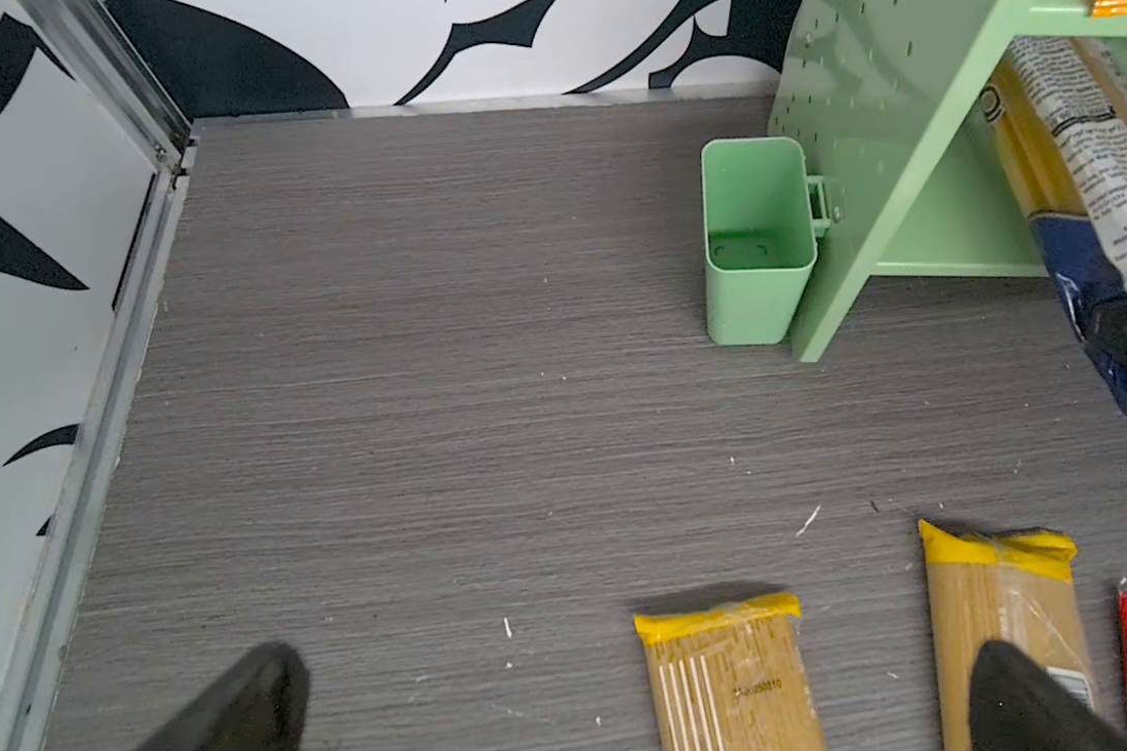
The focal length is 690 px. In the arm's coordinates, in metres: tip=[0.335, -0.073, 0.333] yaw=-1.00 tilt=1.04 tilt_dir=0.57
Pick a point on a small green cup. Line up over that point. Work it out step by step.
Small green cup: at (762, 194)
Spot straight below the gripper: (622, 748)
Offset right in the picture ~ 0.093 m
Offset up in the picture ~ 0.284 m
Picture right, in the arm's axes = (cos(yaw), sin(yaw)) = (cos(-1.00), sin(-1.00)) = (0.540, -0.841)
Picture up, in the arm's axes = (-sin(yaw), cos(yaw)) = (0.841, 0.540)
Move = offset right * picture right + offset up * picture up = 0.093 * (0.540, -0.841) + 0.284 * (0.841, 0.540) = (0.289, 0.075) m
Goal = tip + move = (0.335, -0.073) + (0.289, 0.075) = (0.624, 0.002) m
Distance to move = sqrt(0.289**2 + 0.075**2) = 0.299 m
Lined up already (within 0.02 m)? 0.299 >= 0.02, so no
